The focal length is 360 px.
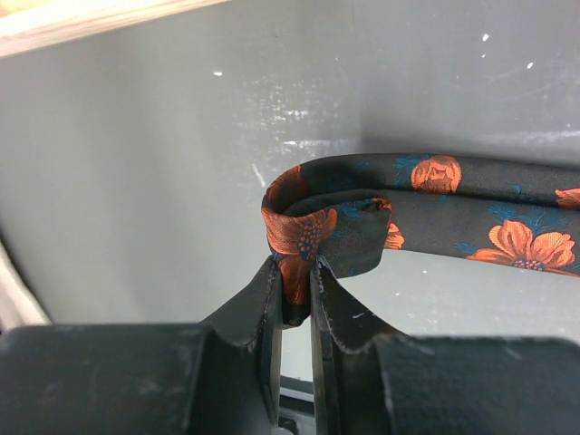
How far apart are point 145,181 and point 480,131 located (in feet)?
0.683

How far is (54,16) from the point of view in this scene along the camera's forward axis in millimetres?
209

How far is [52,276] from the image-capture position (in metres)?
0.346

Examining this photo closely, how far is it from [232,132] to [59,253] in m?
0.232

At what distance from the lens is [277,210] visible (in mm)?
138

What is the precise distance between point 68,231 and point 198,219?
0.144 metres

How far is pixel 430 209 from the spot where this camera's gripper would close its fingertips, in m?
0.069

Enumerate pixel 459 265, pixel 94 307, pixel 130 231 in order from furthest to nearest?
pixel 94 307
pixel 130 231
pixel 459 265

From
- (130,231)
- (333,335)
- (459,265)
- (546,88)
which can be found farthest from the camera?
(130,231)

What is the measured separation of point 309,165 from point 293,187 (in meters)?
0.013

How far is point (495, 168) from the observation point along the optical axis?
6.21 inches

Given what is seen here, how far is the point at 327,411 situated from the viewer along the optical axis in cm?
6.8

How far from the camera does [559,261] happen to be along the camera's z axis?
15.7cm

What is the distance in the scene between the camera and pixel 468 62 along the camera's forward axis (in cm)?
15.0

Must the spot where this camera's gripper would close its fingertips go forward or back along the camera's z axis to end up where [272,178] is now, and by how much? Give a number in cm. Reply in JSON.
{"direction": "forward", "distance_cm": 6.0}

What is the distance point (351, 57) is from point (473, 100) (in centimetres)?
5.8

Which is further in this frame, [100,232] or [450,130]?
[100,232]

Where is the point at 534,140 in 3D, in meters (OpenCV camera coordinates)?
(0.105, -0.034, 0.153)

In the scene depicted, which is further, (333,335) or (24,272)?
(24,272)

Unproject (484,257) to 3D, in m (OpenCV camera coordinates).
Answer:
(0.091, 0.019, 0.169)

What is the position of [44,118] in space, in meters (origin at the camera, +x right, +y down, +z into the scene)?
(-0.183, -0.073, 0.256)

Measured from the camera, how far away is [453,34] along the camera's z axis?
0.147 metres

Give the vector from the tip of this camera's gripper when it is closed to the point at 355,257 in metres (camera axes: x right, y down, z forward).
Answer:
(0.026, -0.002, 0.006)

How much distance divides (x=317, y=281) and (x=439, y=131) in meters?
0.101

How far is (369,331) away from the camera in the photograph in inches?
2.87

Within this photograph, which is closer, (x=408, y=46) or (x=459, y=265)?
(x=408, y=46)

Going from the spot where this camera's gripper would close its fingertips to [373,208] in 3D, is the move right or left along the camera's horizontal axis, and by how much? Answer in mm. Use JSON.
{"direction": "right", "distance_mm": 33}
